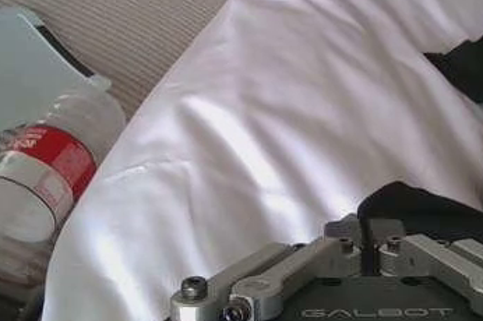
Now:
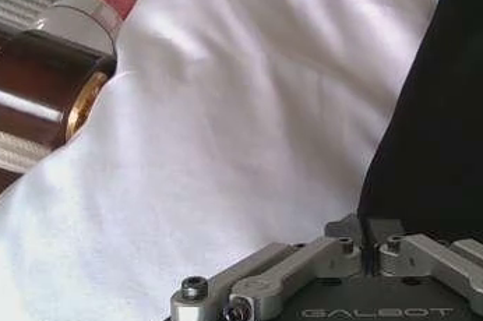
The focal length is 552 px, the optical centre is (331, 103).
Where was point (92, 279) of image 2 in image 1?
out of view
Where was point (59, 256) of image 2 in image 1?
out of view
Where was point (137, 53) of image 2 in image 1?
[68, 310]
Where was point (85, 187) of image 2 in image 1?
out of view
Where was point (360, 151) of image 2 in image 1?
out of view
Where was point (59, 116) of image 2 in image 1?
out of view
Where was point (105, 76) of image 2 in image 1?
out of view
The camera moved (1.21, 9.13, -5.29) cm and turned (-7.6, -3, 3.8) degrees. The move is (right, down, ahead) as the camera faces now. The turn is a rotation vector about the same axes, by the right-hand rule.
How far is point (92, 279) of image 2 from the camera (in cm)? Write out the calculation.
Match in image 1: out of view, so can't triangulate
Depth ≈ 20.6 cm
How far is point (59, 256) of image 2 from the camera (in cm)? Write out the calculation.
Match in image 1: out of view, so can't triangulate
Depth ≈ 21.3 cm
